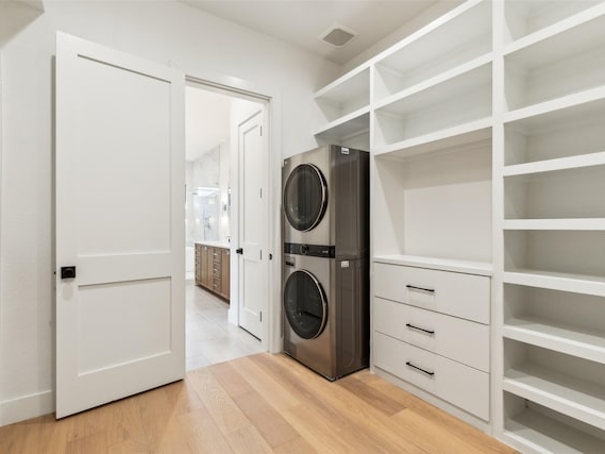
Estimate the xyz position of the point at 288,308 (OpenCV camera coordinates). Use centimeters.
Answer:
(-13, 73, 273)

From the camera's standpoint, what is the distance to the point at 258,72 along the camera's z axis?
272 centimetres

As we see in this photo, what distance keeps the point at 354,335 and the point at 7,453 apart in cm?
215

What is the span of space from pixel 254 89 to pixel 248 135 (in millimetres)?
651

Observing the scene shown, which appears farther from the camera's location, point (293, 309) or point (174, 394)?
point (293, 309)

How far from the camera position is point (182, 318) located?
224 cm

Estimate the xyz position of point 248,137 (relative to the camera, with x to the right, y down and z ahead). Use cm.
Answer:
(-58, -96, 324)

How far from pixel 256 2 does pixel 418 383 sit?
303 cm

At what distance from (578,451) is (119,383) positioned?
2592mm

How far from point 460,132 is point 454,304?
105cm

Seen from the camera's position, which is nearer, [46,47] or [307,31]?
[46,47]

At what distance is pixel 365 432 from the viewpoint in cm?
173

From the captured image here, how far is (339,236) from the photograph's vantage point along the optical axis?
231 cm

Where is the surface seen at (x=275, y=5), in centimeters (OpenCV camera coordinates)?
(-21, -174, 239)

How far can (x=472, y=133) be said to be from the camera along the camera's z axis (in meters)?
1.87

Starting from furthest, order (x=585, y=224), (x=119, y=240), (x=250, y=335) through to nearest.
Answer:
1. (x=250, y=335)
2. (x=119, y=240)
3. (x=585, y=224)

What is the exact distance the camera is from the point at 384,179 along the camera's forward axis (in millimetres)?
2467

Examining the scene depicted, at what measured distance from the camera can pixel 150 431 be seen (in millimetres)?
1700

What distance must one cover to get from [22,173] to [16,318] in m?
0.88

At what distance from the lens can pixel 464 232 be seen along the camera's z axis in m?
2.26

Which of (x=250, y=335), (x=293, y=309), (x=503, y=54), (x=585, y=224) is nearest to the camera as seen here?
(x=585, y=224)

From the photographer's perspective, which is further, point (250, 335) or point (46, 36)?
point (250, 335)

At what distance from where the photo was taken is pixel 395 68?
2.51m
